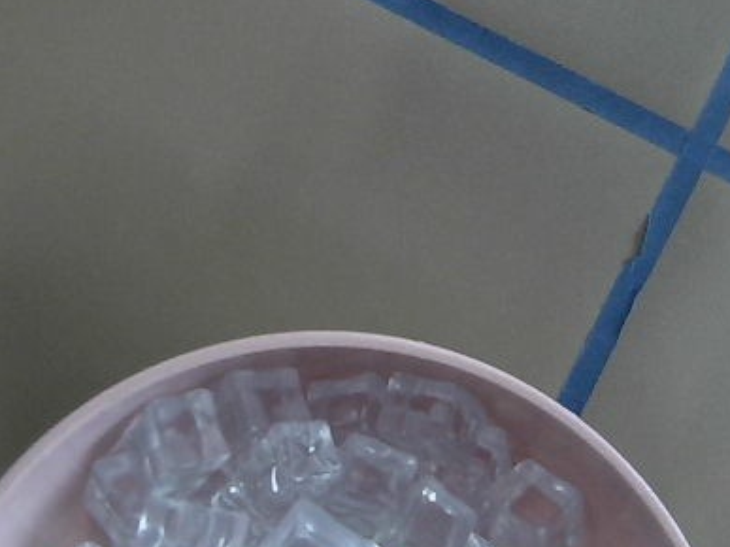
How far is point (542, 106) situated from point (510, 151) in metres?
0.02

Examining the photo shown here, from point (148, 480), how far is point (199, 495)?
0.049ft

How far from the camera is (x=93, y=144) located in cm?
30.1

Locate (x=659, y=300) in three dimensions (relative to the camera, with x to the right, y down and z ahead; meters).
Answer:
(0.104, 0.010, 0.311)

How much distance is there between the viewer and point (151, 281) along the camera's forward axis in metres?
0.30

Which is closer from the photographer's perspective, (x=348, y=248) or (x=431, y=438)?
(x=431, y=438)

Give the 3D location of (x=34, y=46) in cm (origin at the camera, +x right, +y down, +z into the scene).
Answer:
(-11.5, -7.9, 29.9)

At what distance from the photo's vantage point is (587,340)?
311 millimetres

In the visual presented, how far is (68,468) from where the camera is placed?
0.24 m

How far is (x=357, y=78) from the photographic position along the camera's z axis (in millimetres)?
303

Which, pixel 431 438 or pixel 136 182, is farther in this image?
pixel 136 182

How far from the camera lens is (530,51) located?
30.5cm

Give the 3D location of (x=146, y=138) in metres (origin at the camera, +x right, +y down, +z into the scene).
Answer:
(-0.076, -0.047, 0.301)

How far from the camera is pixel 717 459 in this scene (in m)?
0.31

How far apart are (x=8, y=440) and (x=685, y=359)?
0.24 metres

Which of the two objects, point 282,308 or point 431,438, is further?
point 282,308

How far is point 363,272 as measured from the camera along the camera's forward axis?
30.6 centimetres

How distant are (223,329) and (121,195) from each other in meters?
0.06

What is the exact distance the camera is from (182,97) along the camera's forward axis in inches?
11.86

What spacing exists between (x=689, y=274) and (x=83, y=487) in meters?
0.21

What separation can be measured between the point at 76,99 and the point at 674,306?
0.22 meters
